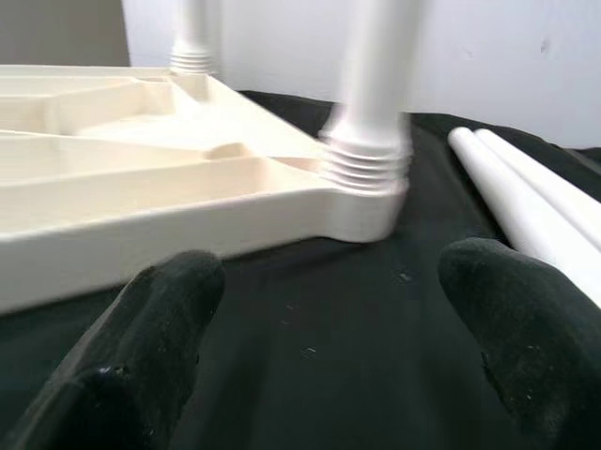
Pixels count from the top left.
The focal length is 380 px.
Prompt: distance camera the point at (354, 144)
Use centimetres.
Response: 20.8 centimetres.

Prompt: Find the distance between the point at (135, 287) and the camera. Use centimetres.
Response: 7.5 centimetres.

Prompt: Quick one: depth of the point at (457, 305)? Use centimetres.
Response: 10.0 centimetres.

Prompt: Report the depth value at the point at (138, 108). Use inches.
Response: 13.4 inches.

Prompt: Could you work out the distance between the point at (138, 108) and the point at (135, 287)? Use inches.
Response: 12.2 inches.

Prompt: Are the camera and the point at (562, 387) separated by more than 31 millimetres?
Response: Yes.

